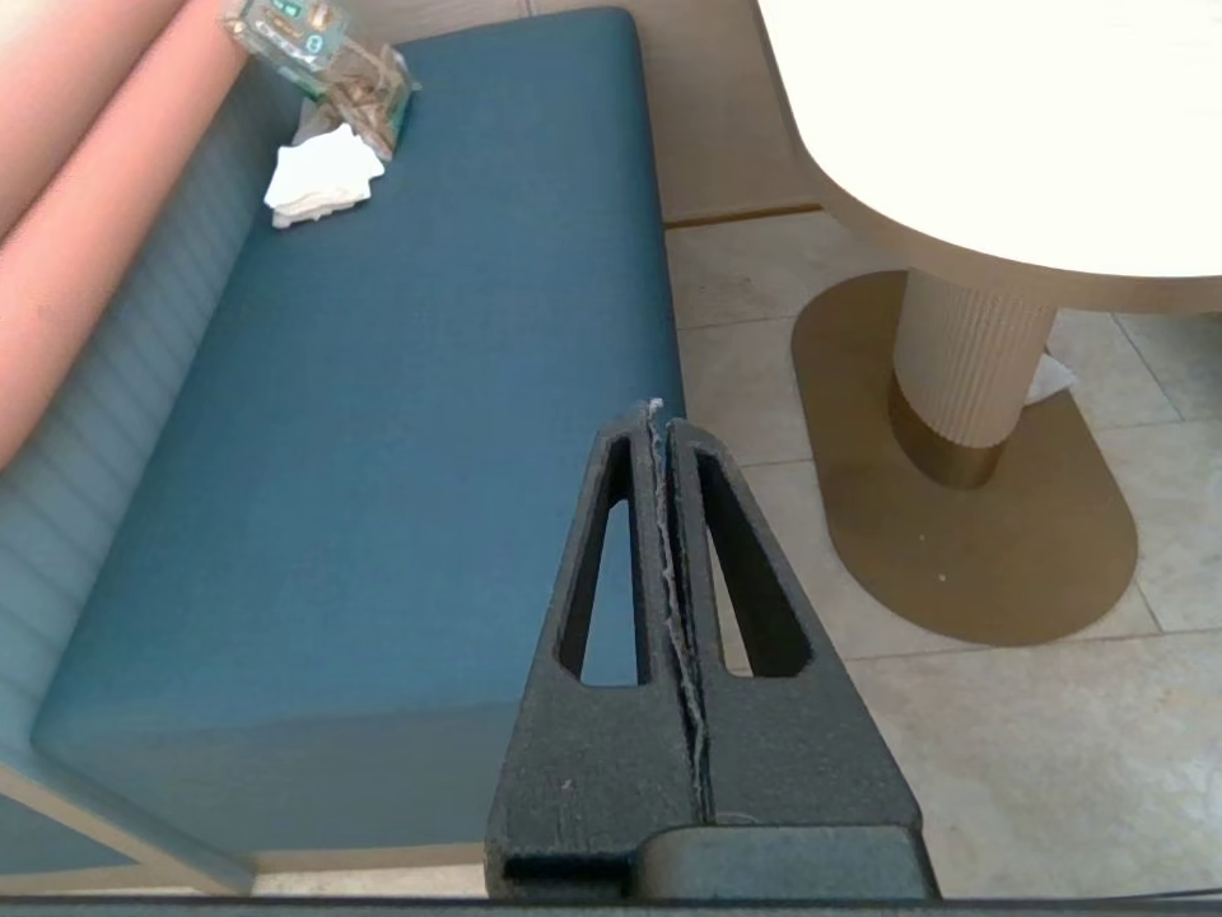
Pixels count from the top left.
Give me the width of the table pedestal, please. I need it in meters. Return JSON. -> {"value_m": 0.413}
